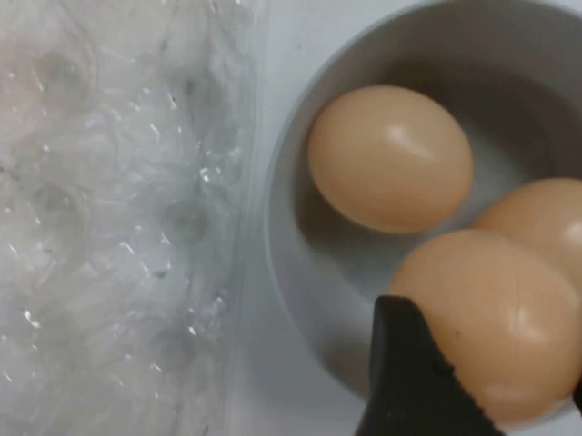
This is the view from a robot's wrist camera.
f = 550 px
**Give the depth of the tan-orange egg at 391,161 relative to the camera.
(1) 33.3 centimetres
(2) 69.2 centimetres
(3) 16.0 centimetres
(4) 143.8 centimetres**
3

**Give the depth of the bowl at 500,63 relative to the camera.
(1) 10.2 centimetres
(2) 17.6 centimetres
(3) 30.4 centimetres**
2

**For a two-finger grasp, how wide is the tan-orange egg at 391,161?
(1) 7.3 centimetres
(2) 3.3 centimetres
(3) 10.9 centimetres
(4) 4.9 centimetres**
4

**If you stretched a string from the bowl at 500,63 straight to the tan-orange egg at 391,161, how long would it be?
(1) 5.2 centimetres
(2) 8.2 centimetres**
1

